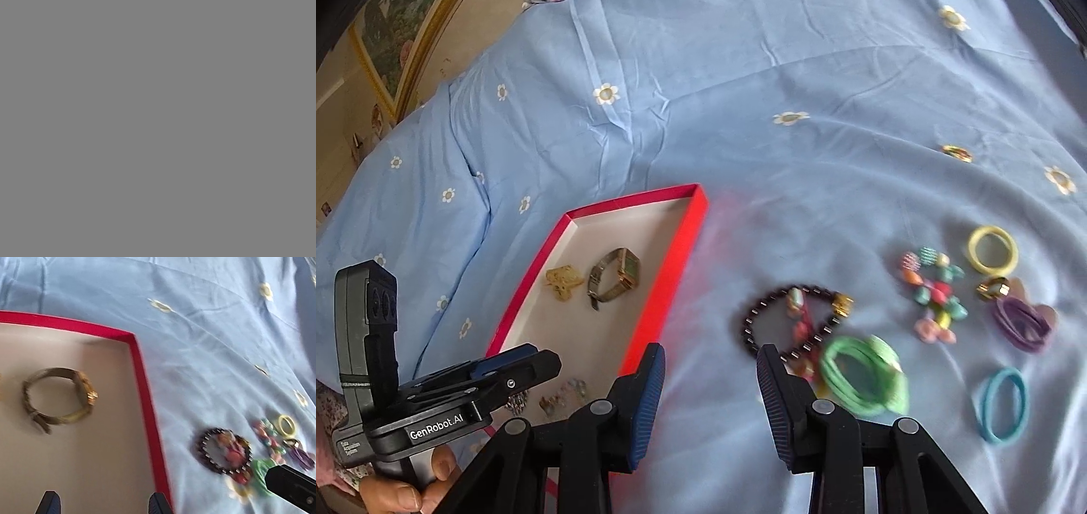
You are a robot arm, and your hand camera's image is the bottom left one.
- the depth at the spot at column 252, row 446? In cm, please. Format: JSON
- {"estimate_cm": 27}
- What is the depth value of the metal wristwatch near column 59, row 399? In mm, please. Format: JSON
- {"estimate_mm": 198}
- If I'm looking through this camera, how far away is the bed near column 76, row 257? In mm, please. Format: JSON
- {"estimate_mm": 375}
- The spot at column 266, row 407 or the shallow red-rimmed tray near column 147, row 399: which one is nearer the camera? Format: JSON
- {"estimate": "shallow red-rimmed tray near column 147, row 399"}
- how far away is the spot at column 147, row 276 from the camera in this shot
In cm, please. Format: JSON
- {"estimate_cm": 44}
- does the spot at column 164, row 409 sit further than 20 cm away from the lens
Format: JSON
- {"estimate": true}
